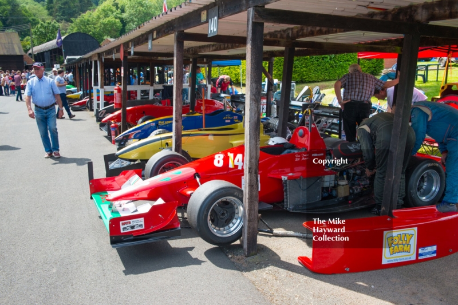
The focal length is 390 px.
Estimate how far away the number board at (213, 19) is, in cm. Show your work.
Edge pixels: (213, 7), (212, 36)
True size ~ 37.2 cm
Apparent size = sqrt((213 - 212)**2 + (36 - 7)**2) = 29 px
Depth = focal length * true size / apparent size = 390 * 37.2 / 29 = 500.3 cm
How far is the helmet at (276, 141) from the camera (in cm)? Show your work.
Edge pixels: (267, 144), (287, 140)
True size ~ 30.8 cm
Apparent size = sqrt((287 - 267)**2 + (144 - 140)**2) = 20 px
Depth = focal length * true size / apparent size = 390 * 30.8 / 20 = 600.6 cm
